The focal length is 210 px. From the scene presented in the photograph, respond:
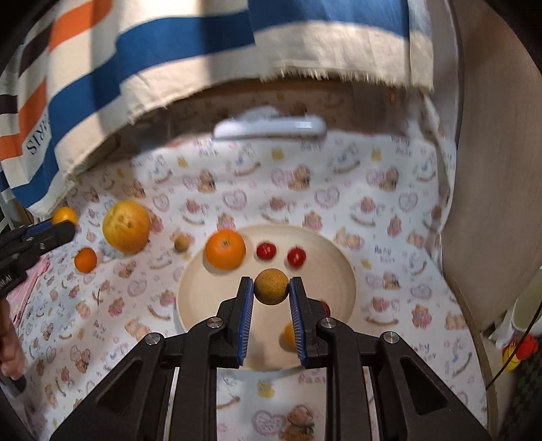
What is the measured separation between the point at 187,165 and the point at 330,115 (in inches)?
9.36

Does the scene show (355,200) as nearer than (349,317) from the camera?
No

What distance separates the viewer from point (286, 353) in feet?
0.55

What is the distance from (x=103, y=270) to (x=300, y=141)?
37.5 centimetres

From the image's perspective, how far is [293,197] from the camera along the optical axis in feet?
0.95

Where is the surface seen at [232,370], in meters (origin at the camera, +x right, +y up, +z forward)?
(-0.037, -0.133, 0.161)

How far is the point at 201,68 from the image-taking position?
190 mm

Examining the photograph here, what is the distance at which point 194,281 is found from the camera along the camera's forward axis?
0.23 m

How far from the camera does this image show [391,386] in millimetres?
41

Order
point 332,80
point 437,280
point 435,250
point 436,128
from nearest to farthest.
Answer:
point 436,128, point 437,280, point 435,250, point 332,80

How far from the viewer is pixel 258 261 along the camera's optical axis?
264 millimetres

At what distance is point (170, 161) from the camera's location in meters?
0.26

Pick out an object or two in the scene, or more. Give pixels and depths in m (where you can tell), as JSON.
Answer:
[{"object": "small mandarin", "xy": [85, 260]}, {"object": "patterned tablecloth", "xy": [373, 204], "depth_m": 0.274}, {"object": "small orange fruit", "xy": [290, 336]}, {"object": "yellow apple", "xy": [126, 226], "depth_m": 0.259}, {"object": "small tan round fruit", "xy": [271, 287], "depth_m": 0.111}, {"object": "cream plate", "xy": [339, 271], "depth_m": 0.230}]

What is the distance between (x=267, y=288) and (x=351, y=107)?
1.082ft

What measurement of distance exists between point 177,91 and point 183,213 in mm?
194

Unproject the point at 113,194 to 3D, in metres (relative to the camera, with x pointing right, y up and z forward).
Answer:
(-0.293, 0.064, 0.303)

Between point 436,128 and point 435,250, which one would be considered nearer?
point 436,128

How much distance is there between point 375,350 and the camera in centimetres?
6.1
